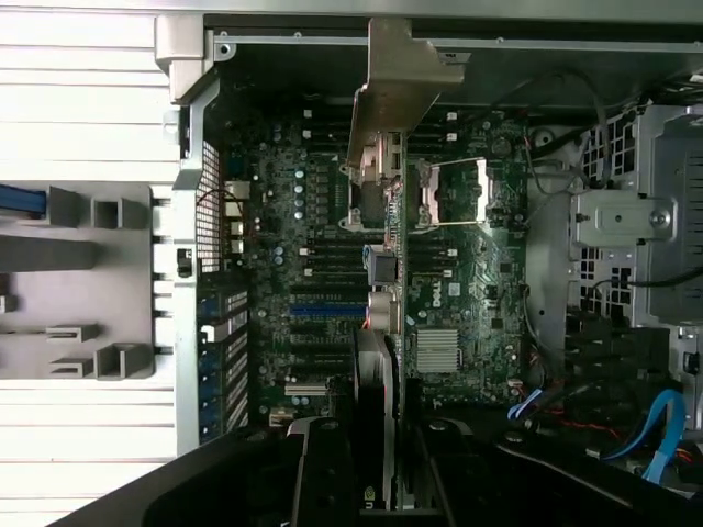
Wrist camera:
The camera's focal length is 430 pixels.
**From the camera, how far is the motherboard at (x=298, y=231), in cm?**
That's 44.2 centimetres.

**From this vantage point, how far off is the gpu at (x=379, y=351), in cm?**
Its depth is about 13.6 centimetres.

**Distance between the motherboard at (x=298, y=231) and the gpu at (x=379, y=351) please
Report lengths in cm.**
Estimated: 31.8 centimetres.

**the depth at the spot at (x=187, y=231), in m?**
The camera is 0.292 metres from the spot at (x=187, y=231).

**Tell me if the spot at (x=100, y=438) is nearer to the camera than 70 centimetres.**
Yes

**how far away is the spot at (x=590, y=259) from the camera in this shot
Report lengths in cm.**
Maybe 43.8 centimetres.

